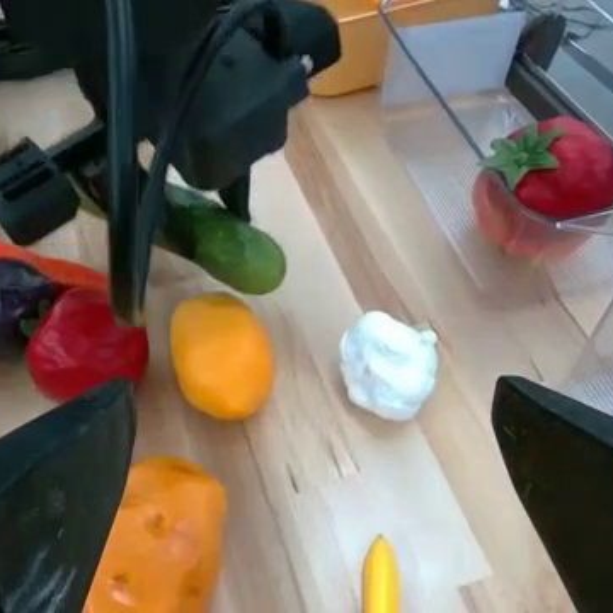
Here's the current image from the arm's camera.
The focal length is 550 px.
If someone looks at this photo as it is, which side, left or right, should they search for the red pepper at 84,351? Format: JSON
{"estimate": "left"}
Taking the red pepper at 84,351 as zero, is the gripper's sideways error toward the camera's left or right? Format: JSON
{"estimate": "right"}
